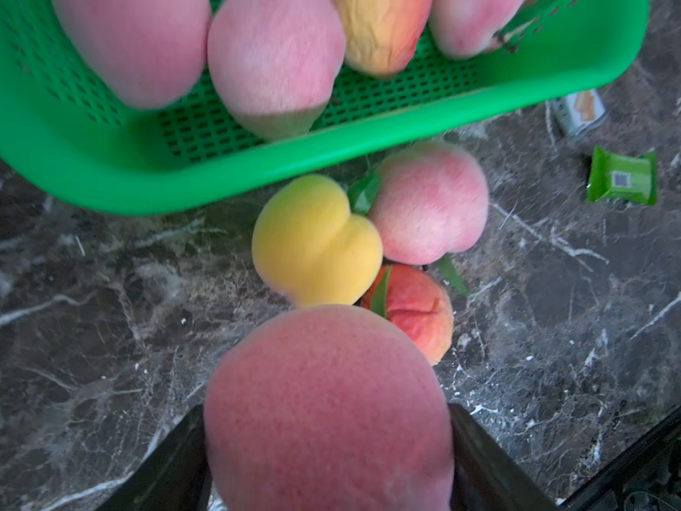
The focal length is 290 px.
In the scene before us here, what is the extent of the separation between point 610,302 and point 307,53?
38.4 cm

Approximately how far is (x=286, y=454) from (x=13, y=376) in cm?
22.0

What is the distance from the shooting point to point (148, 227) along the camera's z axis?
0.636ft

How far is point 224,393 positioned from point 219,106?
7.65 inches

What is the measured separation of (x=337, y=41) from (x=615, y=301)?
379 mm

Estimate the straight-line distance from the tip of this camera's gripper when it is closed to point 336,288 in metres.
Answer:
0.08

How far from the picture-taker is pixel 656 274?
13.68 inches

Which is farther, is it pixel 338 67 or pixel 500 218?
pixel 500 218

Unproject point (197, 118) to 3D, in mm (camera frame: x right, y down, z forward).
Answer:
(-104, -92, 201)

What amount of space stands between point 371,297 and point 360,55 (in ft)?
0.51

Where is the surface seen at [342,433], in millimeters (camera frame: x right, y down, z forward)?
(0, 40, 68)

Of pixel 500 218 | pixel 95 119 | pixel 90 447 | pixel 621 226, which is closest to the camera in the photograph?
pixel 95 119

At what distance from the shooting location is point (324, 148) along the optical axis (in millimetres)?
131

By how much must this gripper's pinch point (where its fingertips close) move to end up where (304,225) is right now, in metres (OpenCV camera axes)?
(-0.015, -0.065, 0.058)

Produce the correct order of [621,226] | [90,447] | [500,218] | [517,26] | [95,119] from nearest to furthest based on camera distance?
[95,119], [90,447], [517,26], [500,218], [621,226]

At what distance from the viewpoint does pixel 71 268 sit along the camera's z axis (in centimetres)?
18.0

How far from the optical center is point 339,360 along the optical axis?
76 mm

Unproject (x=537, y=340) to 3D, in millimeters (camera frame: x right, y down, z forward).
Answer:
(194, 79, 295)

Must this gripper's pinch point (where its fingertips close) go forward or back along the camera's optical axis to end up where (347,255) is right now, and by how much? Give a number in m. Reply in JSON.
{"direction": "forward", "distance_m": 0.066}

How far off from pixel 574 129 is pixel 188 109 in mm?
356

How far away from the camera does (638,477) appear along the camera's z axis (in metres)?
0.32

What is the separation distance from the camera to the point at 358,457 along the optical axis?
0.07 meters

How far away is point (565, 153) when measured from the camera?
311mm

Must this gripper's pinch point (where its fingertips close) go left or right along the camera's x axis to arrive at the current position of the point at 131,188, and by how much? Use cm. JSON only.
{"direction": "left", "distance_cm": 7.8}

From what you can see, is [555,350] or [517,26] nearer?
[517,26]

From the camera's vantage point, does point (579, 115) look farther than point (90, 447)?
Yes

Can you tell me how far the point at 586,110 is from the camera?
11.77 inches
